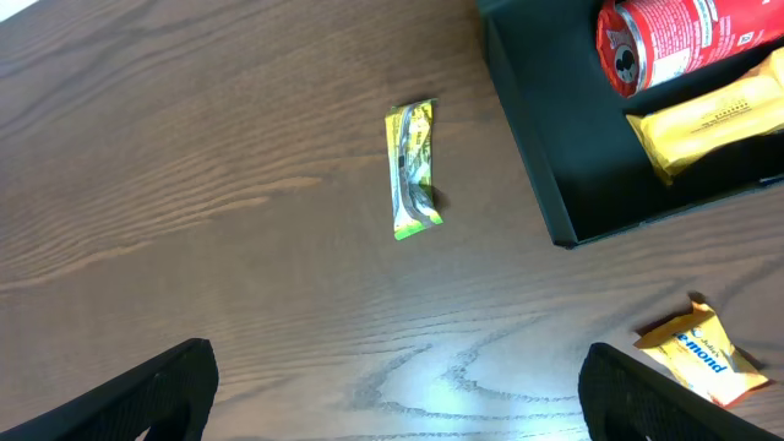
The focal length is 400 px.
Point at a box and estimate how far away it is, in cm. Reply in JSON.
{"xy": [603, 195], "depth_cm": 33.4}
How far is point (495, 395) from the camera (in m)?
0.353
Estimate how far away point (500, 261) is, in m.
0.356
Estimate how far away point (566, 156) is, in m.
0.342
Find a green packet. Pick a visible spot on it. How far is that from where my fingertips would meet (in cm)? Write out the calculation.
Where the fingertips would meet: pixel (391, 361), depth ≈ 9.5 cm
Green packet: pixel (409, 118), depth ≈ 34.8 cm
Forward = object depth - fingertip depth = 34.8 - 9.5 = 25.3 cm
Right of the fingertips ≈ 1.4 cm
Down from the fingertips ≈ -12.3 cm
Distance = √(forward² + right² + down²) = √(25.3² + 1.4² + (-12.3)²) = 28.2 cm
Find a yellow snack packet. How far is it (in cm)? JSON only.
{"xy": [690, 344], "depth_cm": 29.6}
